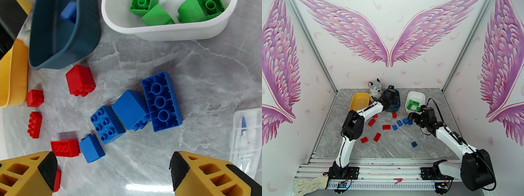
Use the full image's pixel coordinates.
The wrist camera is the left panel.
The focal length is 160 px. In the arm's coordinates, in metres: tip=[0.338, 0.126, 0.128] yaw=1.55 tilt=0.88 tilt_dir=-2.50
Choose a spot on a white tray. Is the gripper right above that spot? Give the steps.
White tray: pixel (169, 30)
Where the gripper would land: (171, 134)
Error right in the image ~ 0.024 m
Error up in the image ~ 0.101 m
Image right, in the arm's axes = (cos(yaw), sin(yaw)) = (cos(1.55), sin(1.55)) = (0.021, 1.000)
Image up, in the arm's axes = (-sin(yaw), cos(yaw)) = (-1.000, 0.021)
Move = error right * image right + error up * image up = 0.024 * (0.021, 1.000) + 0.101 * (-1.000, 0.021) = (-0.100, 0.026) m
Goal = tip + move = (0.338, 0.126) + (-0.100, 0.026) = (0.238, 0.152) m
Length of the move = sqrt((-0.100)**2 + 0.026**2) = 0.103 m
Lined up (within 0.02 m)? 0.103 >= 0.02, so no
